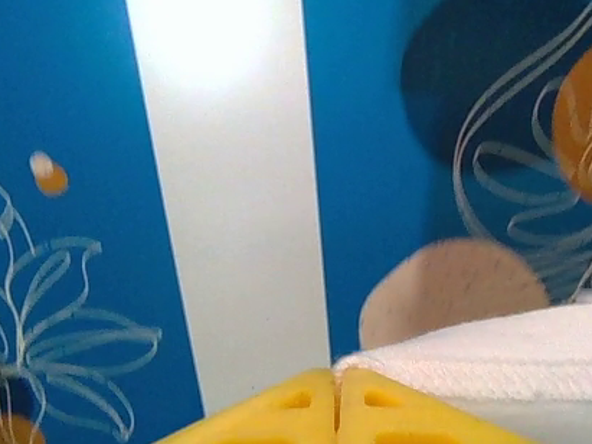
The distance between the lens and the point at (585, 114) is 41.9 cm.
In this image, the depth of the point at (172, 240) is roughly 47.4 cm.
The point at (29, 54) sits 41.1 cm from the camera.
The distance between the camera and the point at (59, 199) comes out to 46.0 cm.
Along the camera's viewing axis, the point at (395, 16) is 39.4 cm out.
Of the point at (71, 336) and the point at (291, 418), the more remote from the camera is the point at (71, 336).
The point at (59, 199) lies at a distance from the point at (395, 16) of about 29.6 cm.
